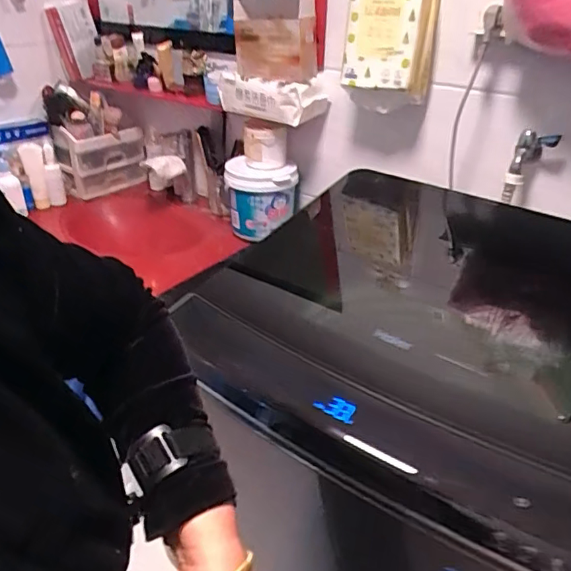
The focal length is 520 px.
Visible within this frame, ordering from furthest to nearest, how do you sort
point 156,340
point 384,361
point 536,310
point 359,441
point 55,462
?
point 384,361 → point 536,310 → point 359,441 → point 156,340 → point 55,462

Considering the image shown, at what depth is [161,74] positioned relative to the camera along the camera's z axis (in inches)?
55.79

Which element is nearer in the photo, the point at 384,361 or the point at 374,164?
the point at 374,164

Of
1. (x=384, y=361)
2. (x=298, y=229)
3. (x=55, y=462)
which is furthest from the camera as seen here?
(x=384, y=361)

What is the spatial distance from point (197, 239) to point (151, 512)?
1.235 meters

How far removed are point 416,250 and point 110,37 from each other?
1.056 metres

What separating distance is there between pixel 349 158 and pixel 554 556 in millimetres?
1032

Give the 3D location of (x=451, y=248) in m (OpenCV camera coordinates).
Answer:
(0.378, -0.085, 1.180)

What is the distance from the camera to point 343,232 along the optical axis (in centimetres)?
133.6

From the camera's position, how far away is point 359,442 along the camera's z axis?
1.818ft

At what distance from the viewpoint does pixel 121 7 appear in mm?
1643

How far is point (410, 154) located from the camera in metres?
1.151

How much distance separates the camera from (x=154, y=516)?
1.244 feet

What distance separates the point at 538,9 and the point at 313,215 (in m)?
0.706

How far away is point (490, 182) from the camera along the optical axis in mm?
1171

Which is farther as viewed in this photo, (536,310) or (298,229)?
(298,229)

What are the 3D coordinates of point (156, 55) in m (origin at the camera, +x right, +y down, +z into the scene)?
(-0.354, -0.632, 1.422)

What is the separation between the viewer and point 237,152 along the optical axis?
4.531 ft

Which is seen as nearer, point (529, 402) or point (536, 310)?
point (536, 310)

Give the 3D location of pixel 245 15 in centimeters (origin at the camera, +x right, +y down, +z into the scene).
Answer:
(-9.0, -60.9, 117.0)

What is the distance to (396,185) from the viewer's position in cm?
107.2

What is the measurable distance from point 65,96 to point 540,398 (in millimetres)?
1500

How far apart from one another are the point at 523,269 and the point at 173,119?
98.2 centimetres
